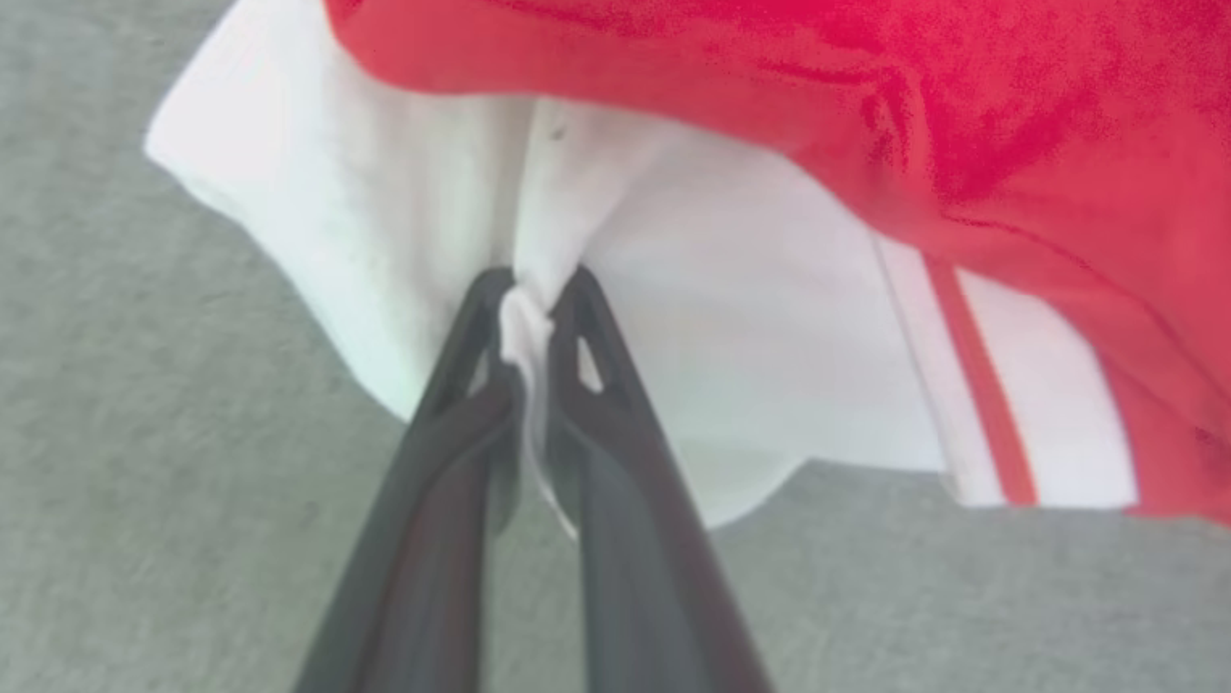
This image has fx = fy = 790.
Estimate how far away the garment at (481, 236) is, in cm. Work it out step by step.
Real size ≈ 13.9 cm
Edge pixels: (169, 93), (995, 472)
Apparent size = √((995 - 169)² + (472 - 93)²) = 909 px
Distance = focal length · real size / apparent size = 790 · 13.9 / 909 = 12.1 cm
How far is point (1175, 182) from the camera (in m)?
0.118
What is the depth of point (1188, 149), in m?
0.119
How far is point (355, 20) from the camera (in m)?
0.112
